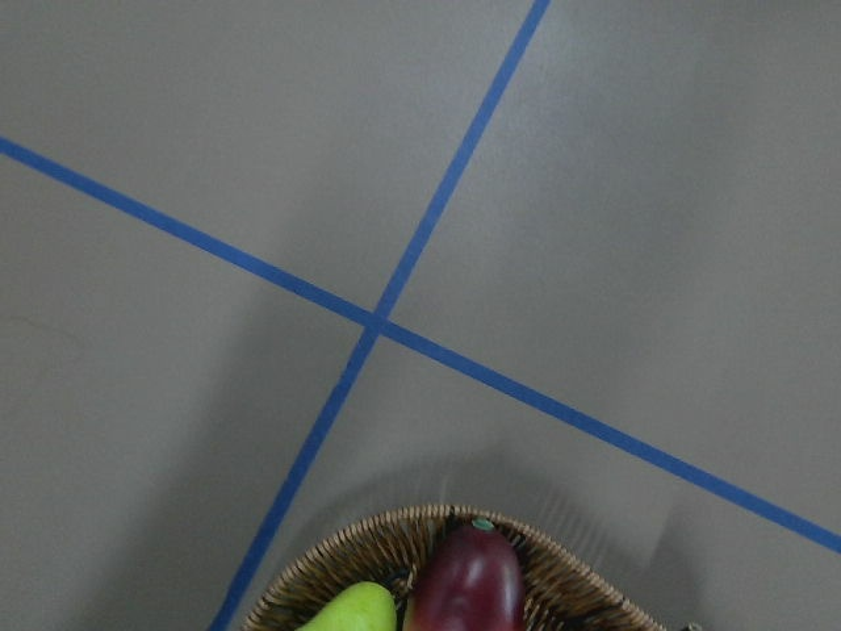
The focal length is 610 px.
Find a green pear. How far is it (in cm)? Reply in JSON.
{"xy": [363, 607], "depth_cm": 32.2}
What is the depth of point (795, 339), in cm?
39.4
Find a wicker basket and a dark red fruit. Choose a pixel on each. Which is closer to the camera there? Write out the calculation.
Wicker basket: pixel (384, 548), depth: about 34.1 cm
Dark red fruit: pixel (468, 590), depth: about 29.5 cm
Depths: 29.5 < 34.1
Closer to the camera: dark red fruit
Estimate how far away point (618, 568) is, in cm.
36.8
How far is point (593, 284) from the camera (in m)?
0.394
